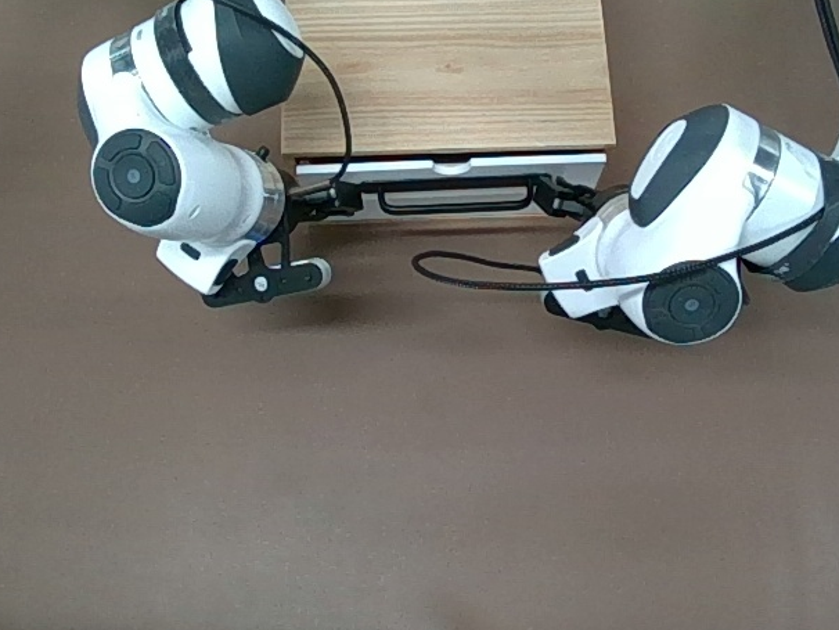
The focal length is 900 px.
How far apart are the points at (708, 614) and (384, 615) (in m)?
0.355
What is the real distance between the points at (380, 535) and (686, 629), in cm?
34.9
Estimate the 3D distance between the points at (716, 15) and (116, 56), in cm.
85.7
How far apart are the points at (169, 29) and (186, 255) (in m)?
0.210
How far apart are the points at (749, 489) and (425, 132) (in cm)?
54.8
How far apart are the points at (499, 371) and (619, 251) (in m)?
0.398
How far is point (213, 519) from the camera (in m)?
1.022
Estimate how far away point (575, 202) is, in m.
0.882
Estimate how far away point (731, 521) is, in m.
1.017
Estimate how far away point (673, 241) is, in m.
0.646
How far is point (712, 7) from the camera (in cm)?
123.8
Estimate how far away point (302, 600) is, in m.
0.994
